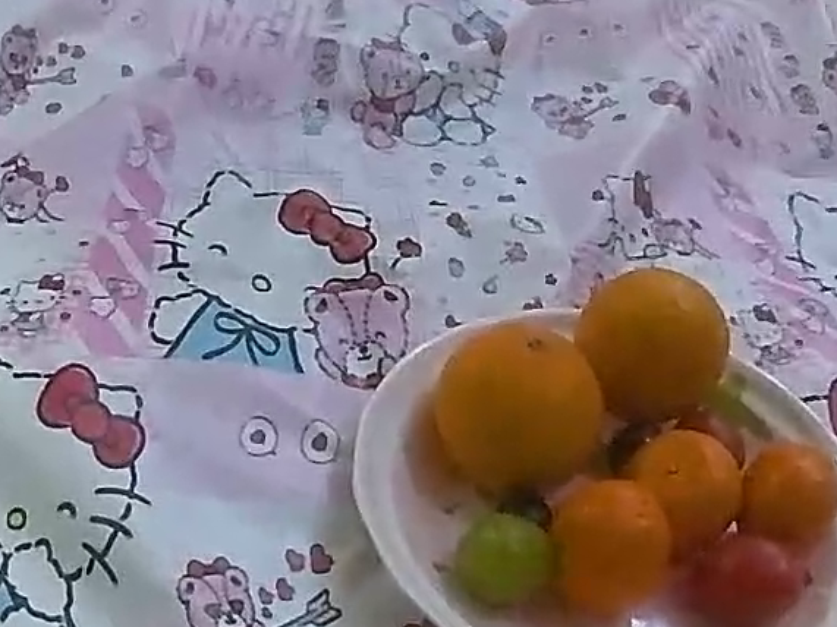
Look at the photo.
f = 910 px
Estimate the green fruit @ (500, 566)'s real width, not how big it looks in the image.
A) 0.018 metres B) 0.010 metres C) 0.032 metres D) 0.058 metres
C
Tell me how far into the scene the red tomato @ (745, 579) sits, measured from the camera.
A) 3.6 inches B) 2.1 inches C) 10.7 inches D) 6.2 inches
C
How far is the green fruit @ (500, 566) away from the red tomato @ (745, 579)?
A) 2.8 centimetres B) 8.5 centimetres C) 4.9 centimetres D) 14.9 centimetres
B
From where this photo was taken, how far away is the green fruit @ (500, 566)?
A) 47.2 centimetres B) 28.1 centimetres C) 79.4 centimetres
B
